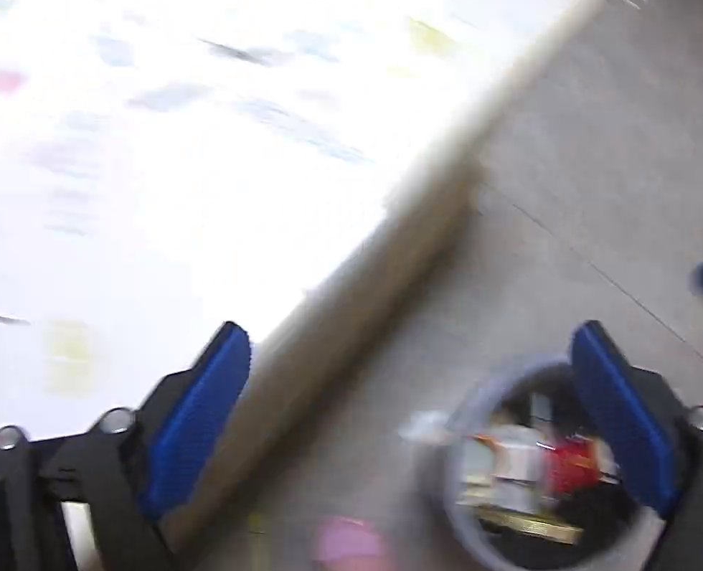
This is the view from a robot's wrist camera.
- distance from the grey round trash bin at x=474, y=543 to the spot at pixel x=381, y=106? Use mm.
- 350 mm
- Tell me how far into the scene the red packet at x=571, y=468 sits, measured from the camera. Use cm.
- 39.9 cm
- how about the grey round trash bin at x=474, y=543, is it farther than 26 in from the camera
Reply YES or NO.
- NO
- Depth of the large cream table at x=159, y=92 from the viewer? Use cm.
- 22.0 cm
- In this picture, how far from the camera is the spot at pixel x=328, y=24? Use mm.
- 251 mm
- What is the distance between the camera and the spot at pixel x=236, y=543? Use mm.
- 528 mm
